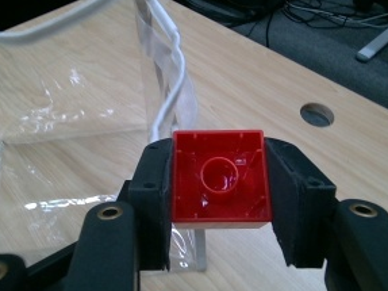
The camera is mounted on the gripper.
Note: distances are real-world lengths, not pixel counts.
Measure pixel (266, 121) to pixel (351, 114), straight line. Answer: approximately 12.8 cm
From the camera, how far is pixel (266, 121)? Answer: approximately 42.5 cm
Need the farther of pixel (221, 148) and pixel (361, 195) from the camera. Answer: pixel (361, 195)
